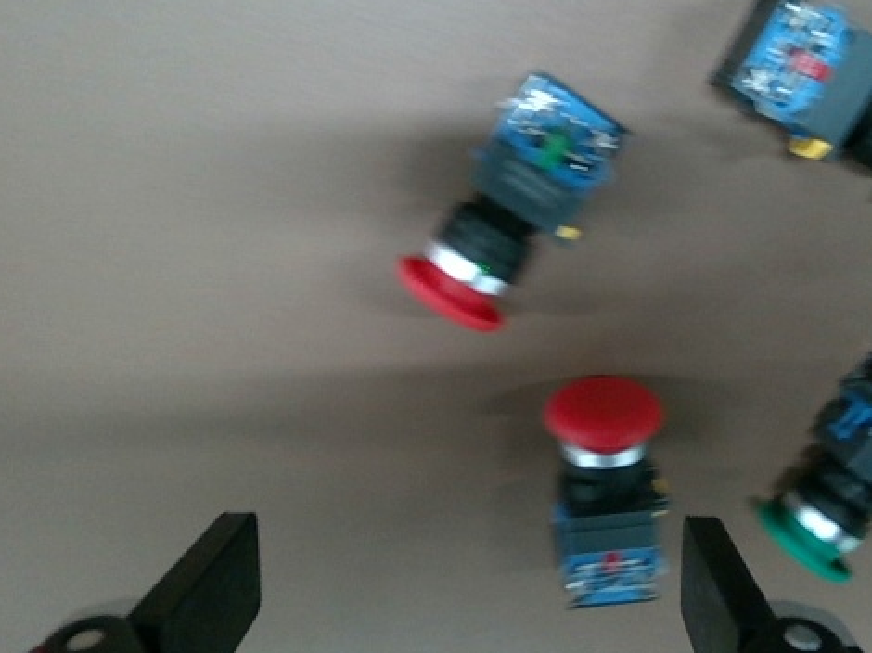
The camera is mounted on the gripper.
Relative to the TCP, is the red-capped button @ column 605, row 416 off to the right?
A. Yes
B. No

A.

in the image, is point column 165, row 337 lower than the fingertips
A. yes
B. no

B.

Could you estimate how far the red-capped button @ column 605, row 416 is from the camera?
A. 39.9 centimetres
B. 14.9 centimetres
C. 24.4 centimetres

C.

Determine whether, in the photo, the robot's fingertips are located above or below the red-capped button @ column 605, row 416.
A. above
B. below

B.

